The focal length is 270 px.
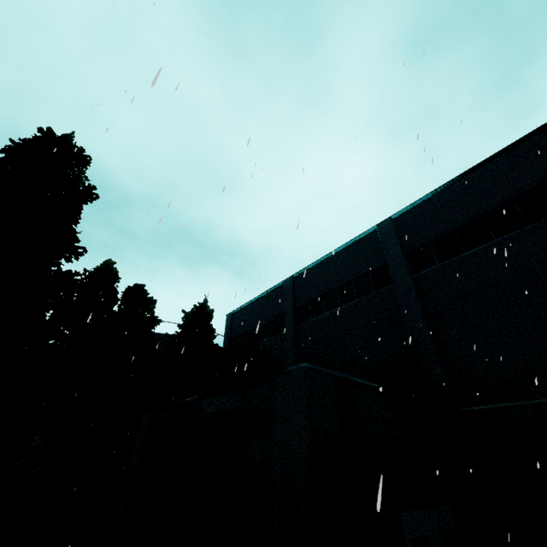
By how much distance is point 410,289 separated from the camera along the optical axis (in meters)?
13.0

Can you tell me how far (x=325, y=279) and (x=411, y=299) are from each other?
6132 mm

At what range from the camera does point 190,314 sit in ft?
55.1

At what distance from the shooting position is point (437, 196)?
14.1m

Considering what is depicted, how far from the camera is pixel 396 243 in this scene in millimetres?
14680

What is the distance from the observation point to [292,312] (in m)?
18.9

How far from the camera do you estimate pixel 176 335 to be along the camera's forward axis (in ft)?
52.4

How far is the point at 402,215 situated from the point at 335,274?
202 inches

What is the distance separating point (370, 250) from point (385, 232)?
131cm

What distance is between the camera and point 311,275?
19234 mm

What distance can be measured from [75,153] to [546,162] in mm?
18151

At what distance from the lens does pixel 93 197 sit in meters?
10.2

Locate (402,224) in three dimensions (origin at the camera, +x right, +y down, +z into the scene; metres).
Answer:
(7.14, -2.71, 15.08)

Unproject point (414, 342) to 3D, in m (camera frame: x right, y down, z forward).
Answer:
(6.16, 3.01, 11.98)

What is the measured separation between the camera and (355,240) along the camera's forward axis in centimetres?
1727

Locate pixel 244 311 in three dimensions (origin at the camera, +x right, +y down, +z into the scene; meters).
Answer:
(-2.53, 3.37, 24.20)
